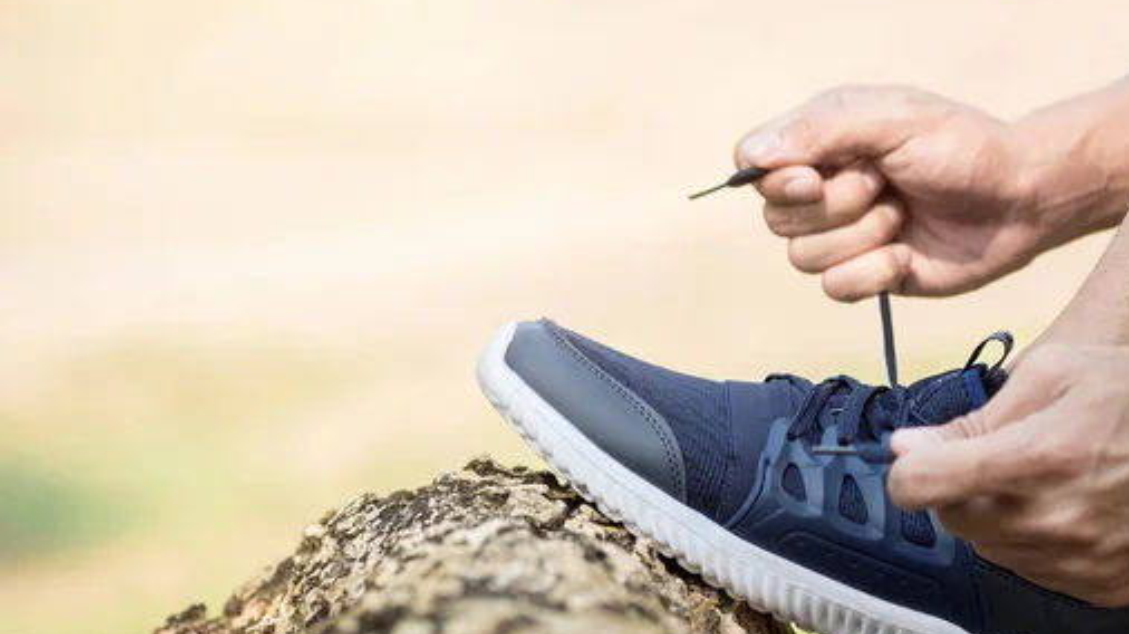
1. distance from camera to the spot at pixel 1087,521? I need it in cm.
71.6cm
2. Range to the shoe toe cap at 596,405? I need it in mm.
810mm
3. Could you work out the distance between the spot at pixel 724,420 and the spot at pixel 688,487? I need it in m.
0.032m
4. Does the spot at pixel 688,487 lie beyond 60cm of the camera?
yes
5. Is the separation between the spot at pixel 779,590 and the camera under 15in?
no
